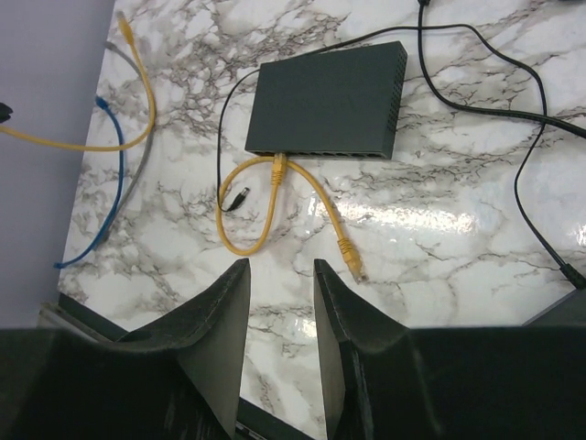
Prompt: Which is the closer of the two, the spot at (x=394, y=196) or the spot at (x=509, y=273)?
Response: The spot at (x=509, y=273)

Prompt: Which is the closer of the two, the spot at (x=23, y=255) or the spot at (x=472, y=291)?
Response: The spot at (x=472, y=291)

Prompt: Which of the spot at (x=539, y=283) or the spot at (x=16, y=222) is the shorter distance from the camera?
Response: The spot at (x=539, y=283)

